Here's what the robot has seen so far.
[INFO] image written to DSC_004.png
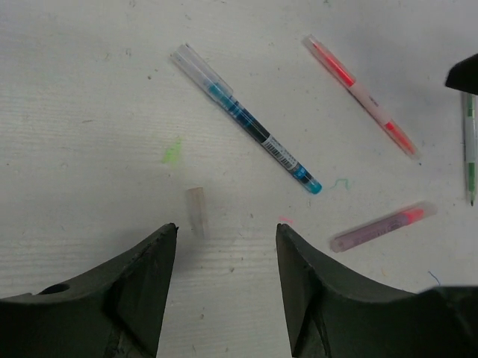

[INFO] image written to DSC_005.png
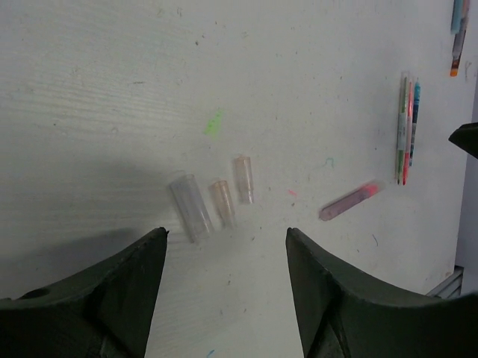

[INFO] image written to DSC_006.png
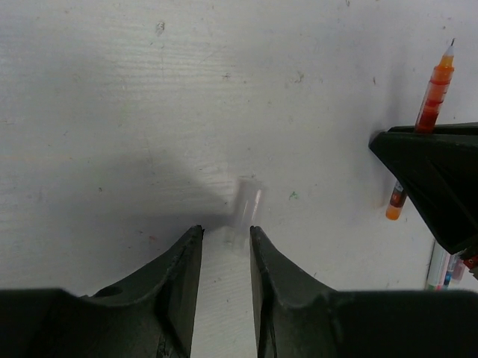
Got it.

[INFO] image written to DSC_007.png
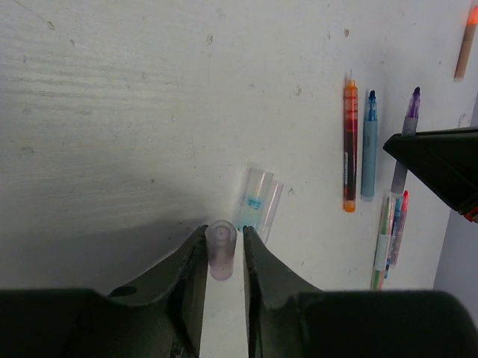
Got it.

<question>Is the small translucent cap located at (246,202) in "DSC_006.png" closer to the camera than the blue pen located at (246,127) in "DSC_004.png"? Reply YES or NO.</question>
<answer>YES</answer>
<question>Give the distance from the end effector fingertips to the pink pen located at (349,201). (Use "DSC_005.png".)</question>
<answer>about 190 millimetres</answer>
